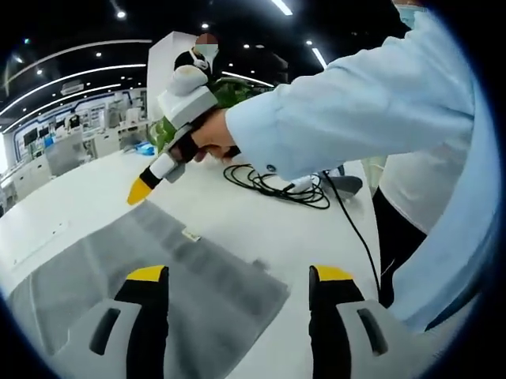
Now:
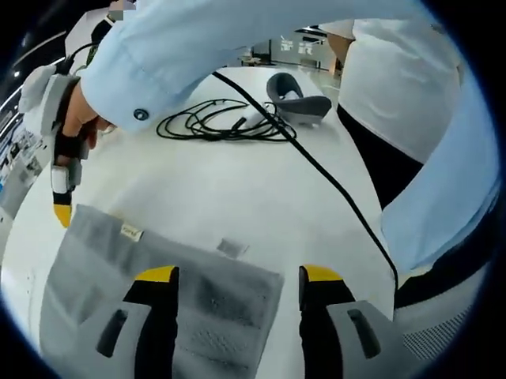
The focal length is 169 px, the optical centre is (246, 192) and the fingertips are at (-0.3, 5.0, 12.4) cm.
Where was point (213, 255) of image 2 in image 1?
[249, 266]
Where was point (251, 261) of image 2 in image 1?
[273, 275]
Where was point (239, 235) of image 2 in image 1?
[272, 258]
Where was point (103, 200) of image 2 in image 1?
[174, 208]
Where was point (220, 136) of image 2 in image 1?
[273, 193]
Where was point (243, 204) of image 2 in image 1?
[279, 241]
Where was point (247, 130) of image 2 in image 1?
[294, 194]
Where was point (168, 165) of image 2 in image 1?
[231, 202]
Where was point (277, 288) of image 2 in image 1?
[285, 296]
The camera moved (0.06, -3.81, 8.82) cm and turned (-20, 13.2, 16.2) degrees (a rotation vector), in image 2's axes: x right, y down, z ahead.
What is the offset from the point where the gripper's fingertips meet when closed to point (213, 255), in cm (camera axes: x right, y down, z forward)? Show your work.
In image 1: (249, 266)
Lens distortion: small
Without the rotation = (249, 266) rotated by (20, -13.2, -16.2) degrees = (222, 206)
Shift in y = 206 - 255 = -49 px
Pixels from centre = 206 - 192 = 14 px
Depth = (focal length × move down - pixels from centre × move ahead) / shift = (169 × (-3.81) - 14 × 8.82) / (-49) = (-643.89 - 123.48) / (-49) = -767.37 / (-49) = 15.7 cm
Right of the camera ≈ -3.3 cm
Down from the camera ≈ 6.3 cm
From the fingertips = (right, down, depth) - fingertips = (-3.3, 6.3, 15.7) - (-0.3, 5.0, 12.4) = (-3.0, 1.3, 3.3) cm
Would closing now pinch that exact spot? no
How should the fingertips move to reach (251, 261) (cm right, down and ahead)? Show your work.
In image 1: (273, 275)
Lens distortion: too large to triangulate
Depth ≈ 15.6 cm
Right of the camera ≈ 0.5 cm
Down from the camera ≈ 6.8 cm
From the fingertips = (right, down, depth) - fingertips = (0.5, 6.8, 15.6) - (-0.3, 5.0, 12.4) = (0.8, 1.8, 3.2) cm
Would closing now pinch that exact spot? no
